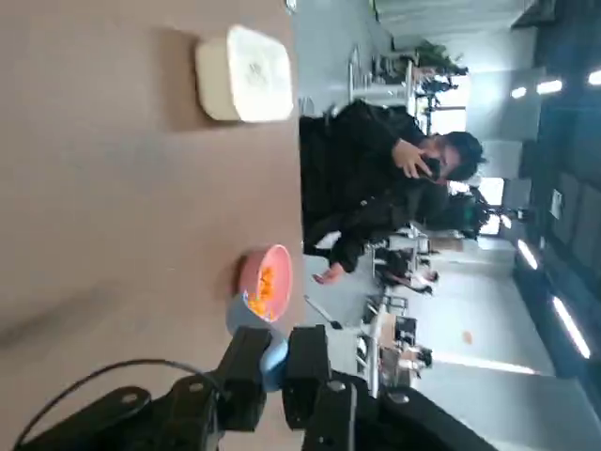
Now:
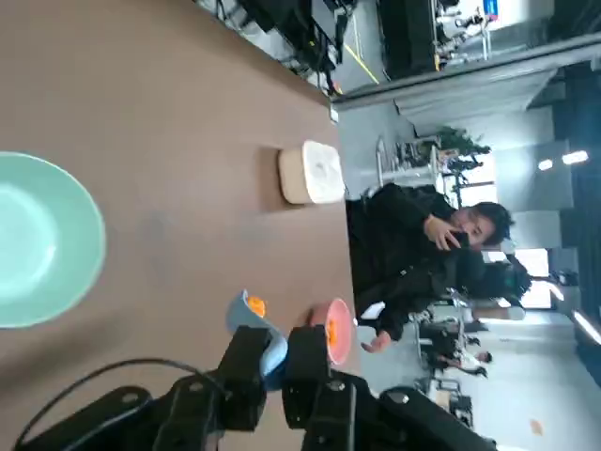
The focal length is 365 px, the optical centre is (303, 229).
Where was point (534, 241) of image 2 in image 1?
[495, 171]
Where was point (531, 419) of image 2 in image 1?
[464, 331]
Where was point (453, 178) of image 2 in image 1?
[425, 99]
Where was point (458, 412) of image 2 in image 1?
[403, 333]
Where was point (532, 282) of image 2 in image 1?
[491, 216]
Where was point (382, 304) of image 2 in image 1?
[338, 234]
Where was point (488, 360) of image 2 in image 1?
[435, 279]
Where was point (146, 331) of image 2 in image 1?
out of view
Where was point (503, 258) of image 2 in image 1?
[466, 190]
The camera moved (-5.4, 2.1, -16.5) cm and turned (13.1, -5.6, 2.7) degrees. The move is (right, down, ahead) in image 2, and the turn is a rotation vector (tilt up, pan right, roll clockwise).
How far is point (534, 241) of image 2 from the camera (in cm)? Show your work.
In image 1: (495, 171)
Lens distortion: small
Without the rotation = (495, 171) rotated by (-13.1, 5.6, -2.7) degrees = (539, 244)
Shift in x = 539 - 534 = 5 px, too small to triangulate
Depth ≈ 590.0 cm
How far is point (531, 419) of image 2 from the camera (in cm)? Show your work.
In image 1: (464, 331)
Lens distortion: small
Without the rotation = (464, 331) rotated by (-13.1, 5.6, -2.7) degrees = (535, 427)
Shift in y = 427 - 419 = 8 px, too small to triangulate
Depth ≈ 536.5 cm
